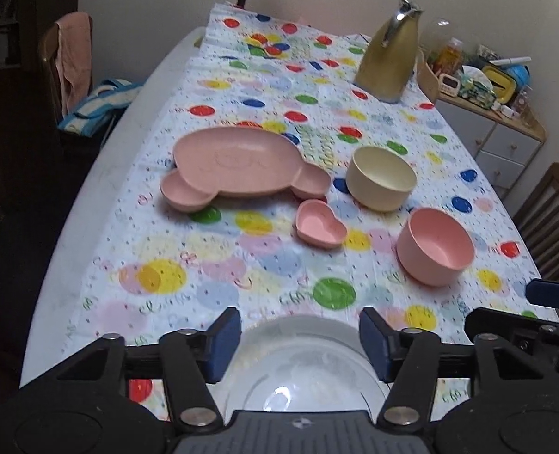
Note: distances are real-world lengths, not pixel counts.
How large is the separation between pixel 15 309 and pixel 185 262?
0.515 metres

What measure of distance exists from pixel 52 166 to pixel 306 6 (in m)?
0.993

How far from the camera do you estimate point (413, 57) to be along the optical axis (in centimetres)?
77.5

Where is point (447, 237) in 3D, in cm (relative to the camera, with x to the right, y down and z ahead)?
(25.2, 1.6, 47.6)

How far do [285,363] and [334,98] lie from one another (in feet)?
2.095

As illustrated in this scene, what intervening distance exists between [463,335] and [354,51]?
90.1 cm

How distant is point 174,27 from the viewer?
1047 mm

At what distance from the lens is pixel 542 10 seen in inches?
36.96

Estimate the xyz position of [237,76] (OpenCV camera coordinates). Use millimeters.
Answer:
(-98, -342, 732)

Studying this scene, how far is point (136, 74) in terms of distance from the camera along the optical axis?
1156 mm

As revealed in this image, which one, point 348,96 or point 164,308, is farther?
point 348,96

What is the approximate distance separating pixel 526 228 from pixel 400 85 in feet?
2.768

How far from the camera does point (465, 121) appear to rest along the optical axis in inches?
40.57

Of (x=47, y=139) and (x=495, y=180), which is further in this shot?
(x=495, y=180)

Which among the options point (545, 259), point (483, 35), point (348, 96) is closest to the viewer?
point (348, 96)

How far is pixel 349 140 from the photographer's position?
0.647 m

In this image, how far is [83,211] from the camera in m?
0.397

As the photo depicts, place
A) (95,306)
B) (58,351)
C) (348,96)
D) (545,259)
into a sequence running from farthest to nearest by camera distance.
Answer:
(545,259), (348,96), (95,306), (58,351)

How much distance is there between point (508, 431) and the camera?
46mm

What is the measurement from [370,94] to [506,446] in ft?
2.873

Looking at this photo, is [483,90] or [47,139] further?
[483,90]

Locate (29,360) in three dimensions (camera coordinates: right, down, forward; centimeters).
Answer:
(-25.1, 13.0, 25.8)

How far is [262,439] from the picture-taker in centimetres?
5.4
